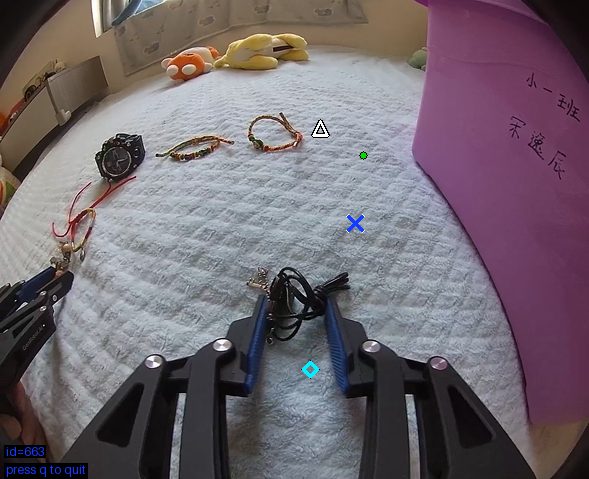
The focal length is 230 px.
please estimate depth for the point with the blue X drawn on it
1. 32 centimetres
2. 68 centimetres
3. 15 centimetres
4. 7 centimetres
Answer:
3. 15 centimetres
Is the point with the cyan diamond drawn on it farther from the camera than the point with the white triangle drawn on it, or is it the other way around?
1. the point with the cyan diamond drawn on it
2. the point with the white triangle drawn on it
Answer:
2. the point with the white triangle drawn on it
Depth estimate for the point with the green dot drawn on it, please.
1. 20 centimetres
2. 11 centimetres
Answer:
1. 20 centimetres
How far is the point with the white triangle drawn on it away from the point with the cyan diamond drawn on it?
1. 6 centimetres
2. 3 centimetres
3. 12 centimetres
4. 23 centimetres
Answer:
4. 23 centimetres
